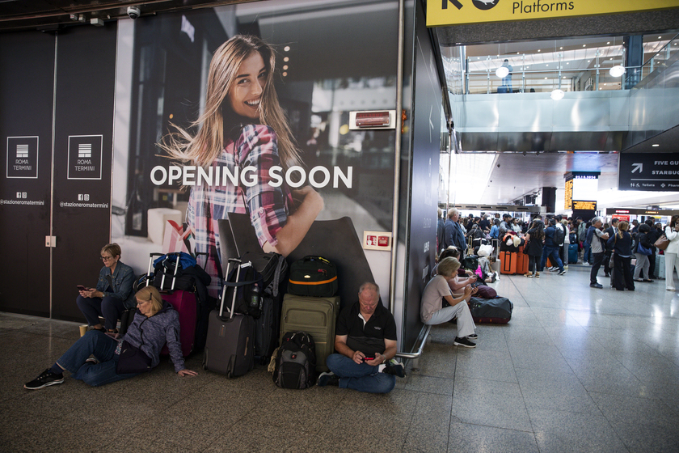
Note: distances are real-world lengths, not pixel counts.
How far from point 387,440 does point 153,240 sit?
3.45 metres

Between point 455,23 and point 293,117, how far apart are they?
67.8 inches

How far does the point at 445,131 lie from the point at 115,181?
519cm

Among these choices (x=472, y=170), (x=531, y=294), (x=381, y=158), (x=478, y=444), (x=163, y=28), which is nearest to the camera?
(x=478, y=444)

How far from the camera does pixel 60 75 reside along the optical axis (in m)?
5.32

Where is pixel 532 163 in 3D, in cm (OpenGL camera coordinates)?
(686, 223, -1516)

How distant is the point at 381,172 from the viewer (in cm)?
395

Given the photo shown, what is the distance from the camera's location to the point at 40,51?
17.8 ft

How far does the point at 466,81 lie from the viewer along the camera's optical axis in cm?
1180

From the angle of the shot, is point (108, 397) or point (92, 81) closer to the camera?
point (108, 397)

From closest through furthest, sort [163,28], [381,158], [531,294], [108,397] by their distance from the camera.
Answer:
[108,397], [381,158], [163,28], [531,294]

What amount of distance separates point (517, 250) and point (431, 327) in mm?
7800

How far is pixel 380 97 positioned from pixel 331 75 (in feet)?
1.80

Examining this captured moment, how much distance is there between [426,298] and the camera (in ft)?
15.5

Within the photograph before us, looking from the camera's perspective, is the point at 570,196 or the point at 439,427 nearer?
the point at 439,427

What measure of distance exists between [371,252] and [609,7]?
289cm

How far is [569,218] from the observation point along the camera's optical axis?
1853cm

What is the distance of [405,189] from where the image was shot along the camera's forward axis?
3.90 metres

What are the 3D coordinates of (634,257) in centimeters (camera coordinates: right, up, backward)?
(807, -85, -1166)

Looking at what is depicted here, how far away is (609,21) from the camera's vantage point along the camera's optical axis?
4.27 m

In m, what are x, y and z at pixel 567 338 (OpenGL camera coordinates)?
(2.78, -1.36, -5.19)

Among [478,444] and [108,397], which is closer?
[478,444]

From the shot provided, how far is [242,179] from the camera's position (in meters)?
4.39
